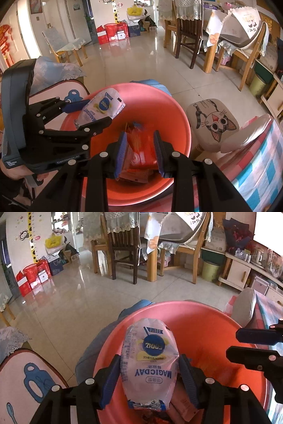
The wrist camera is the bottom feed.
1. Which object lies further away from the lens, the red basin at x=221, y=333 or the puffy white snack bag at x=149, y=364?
the red basin
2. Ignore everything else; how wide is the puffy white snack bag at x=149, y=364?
5.4 centimetres
